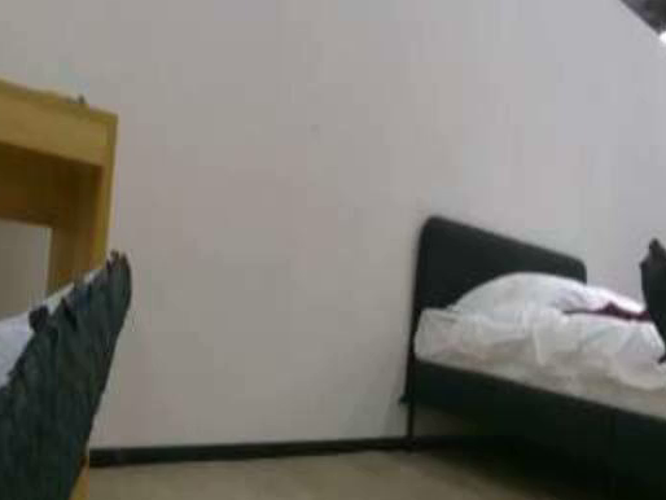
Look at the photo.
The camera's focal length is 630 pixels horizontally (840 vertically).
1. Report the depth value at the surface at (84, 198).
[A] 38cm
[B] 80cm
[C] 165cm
[C] 165cm
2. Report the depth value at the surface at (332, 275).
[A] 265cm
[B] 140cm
[A] 265cm
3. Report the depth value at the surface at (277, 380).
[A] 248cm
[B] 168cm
[A] 248cm
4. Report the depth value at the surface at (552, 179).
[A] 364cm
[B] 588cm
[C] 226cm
[A] 364cm
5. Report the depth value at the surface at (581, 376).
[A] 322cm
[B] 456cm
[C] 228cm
[C] 228cm
